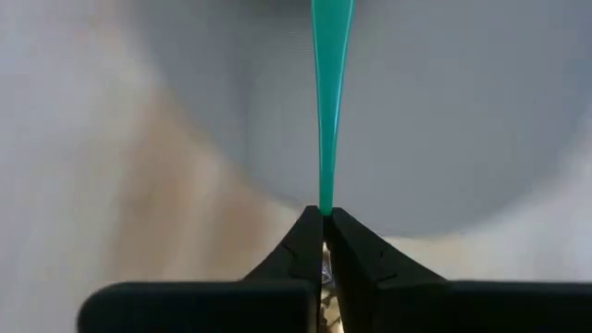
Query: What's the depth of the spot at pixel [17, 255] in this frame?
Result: 5.9 inches.
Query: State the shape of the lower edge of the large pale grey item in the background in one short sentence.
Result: Its lower edge is curved and rounded.
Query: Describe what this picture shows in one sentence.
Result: A black gripper pinches a slim teal-green object in front of a blurry, pale grey rounded item on a light, tan-streaked background.
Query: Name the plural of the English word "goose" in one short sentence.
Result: The plural of "goose" is "geese".
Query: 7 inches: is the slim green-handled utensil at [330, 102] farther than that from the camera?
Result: No.
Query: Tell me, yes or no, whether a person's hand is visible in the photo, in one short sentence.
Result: No, there is no person's hand in view.
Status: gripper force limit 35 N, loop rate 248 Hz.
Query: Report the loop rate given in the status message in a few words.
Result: 248 Hz
